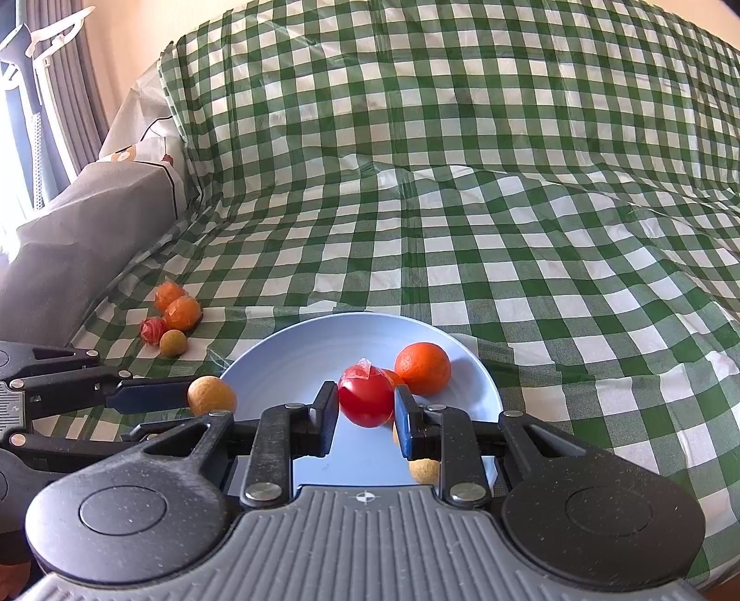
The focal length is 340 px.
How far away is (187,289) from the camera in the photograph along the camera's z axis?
40.5cm

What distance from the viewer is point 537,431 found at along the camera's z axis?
8.1 centimetres

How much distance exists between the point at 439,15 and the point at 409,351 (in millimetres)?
601

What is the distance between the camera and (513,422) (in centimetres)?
8.7

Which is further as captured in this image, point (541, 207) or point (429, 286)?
point (541, 207)

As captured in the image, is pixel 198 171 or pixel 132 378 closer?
pixel 132 378

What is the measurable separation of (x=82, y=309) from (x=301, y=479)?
1.222 feet

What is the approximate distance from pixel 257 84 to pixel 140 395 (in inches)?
24.34

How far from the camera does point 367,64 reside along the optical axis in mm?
502

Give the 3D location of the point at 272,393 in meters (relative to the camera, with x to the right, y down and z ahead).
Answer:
(-0.072, 0.065, 0.256)

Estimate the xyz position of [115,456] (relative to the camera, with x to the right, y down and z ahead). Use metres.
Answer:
(-0.056, 0.033, 0.057)

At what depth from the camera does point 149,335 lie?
31.3 centimetres

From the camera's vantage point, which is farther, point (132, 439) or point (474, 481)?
point (132, 439)

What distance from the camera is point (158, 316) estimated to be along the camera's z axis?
0.363 meters

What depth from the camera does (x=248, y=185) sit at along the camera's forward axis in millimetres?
596

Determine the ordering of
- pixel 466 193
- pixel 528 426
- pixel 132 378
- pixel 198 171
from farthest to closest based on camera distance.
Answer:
pixel 198 171
pixel 466 193
pixel 132 378
pixel 528 426

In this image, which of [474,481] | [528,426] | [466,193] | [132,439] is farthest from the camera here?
[466,193]

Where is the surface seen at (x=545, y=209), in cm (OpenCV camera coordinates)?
(24.6, -13.7, 41.6)

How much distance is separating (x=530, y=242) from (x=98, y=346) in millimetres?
544

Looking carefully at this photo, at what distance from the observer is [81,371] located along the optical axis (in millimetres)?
132

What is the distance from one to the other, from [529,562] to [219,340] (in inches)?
13.09

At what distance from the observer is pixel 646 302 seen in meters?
0.266

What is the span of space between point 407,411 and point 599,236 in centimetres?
40.2
